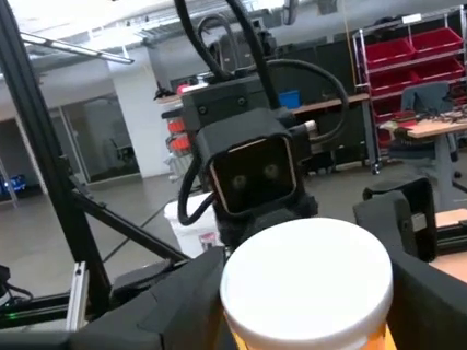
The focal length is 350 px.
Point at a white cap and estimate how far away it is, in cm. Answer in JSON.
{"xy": [307, 278], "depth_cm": 8.8}
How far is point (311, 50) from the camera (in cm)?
422.3
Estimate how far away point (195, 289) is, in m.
0.076
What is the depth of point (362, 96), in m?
3.810
